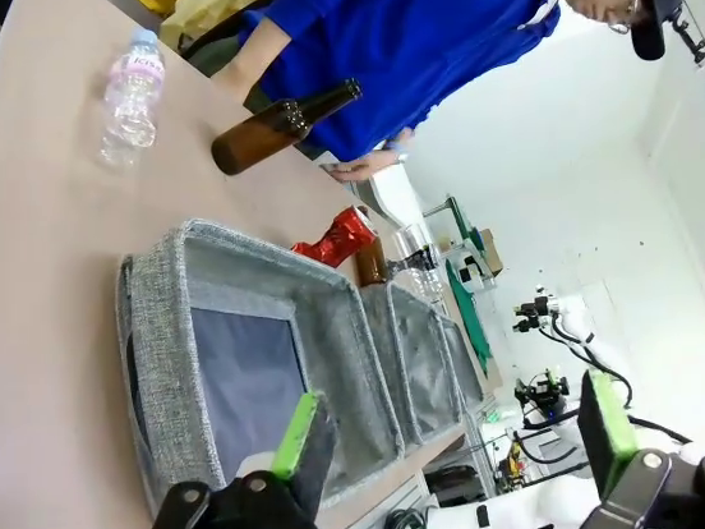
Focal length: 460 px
What's the range from the camera to the surface at 208,377? 373 mm.
Give me the depth of the surface at 7,437. 197 mm.
depth of the surface at 639,199 3211 mm.
Relative to the camera, is the surface at 432,445 farther off than the surface at 98,99? (Y/N) Y.
